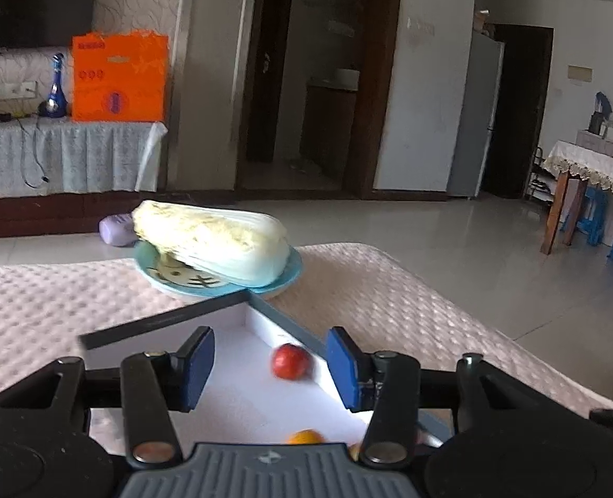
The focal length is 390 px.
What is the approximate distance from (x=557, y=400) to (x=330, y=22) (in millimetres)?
3724

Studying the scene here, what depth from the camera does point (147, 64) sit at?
1392 millimetres

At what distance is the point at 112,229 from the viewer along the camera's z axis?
59.24 inches

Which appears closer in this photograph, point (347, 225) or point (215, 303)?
point (215, 303)

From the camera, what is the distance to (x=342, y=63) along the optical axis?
348.9cm

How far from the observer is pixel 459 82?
2768 millimetres

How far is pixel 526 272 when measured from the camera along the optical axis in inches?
81.50

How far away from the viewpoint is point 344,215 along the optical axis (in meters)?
2.51

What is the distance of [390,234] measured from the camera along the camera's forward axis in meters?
2.30

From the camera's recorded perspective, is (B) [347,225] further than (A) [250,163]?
No

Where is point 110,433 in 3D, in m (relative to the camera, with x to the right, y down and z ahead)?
(-0.139, 0.135, 0.236)

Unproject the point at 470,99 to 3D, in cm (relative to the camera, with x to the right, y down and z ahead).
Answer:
(140.5, -124.1, 292.9)

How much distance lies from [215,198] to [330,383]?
2.00m

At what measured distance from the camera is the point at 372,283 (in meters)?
0.53

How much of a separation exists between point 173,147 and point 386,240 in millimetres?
1293

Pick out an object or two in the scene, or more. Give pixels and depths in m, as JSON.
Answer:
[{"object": "box", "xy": [167, 322], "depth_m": 0.324}, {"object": "small red fruit", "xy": [291, 361], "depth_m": 0.317}]

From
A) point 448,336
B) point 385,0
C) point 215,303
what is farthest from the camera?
point 385,0

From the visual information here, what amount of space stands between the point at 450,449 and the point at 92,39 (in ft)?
5.62
